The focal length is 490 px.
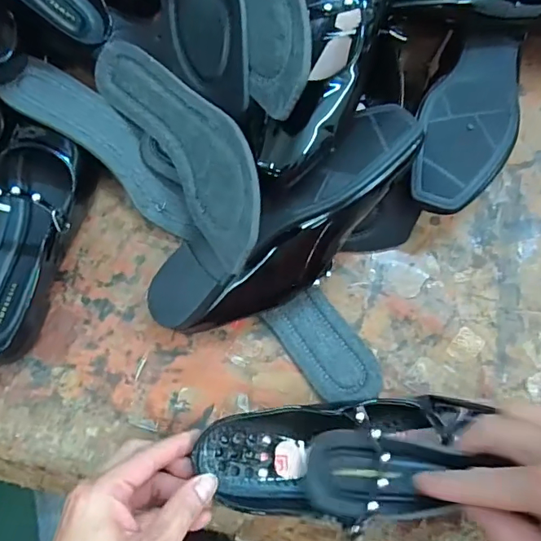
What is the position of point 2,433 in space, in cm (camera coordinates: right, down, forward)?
(-21.0, 12.8, 38.1)

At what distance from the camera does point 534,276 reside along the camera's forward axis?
1.328 ft

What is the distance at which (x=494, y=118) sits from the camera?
386 mm

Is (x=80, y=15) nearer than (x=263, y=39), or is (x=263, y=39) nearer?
(x=263, y=39)

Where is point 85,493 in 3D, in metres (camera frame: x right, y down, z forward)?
(-0.114, 0.138, 0.300)

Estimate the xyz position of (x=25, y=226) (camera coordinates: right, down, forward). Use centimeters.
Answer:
(-20.9, -3.7, 41.5)

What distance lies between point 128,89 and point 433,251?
0.295 m

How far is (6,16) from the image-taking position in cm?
38.0

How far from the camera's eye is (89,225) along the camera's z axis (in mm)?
425

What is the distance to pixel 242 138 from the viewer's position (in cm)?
34.1

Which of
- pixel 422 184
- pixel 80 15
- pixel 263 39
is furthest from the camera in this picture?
pixel 80 15

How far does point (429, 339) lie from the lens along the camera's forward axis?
395 millimetres

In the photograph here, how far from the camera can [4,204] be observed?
0.415 metres

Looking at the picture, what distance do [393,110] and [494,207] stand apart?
0.136 metres

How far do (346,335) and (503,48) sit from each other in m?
0.289

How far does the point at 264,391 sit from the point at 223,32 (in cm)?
27.6

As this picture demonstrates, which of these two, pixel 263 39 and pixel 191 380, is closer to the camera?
pixel 263 39

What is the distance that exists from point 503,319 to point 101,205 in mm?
354

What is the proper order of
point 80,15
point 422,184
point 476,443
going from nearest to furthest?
point 476,443 < point 422,184 < point 80,15

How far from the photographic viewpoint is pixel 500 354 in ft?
1.271

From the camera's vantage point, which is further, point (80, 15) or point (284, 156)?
point (80, 15)

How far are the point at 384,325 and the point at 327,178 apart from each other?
13.4 cm

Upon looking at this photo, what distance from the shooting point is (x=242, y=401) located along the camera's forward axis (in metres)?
0.383
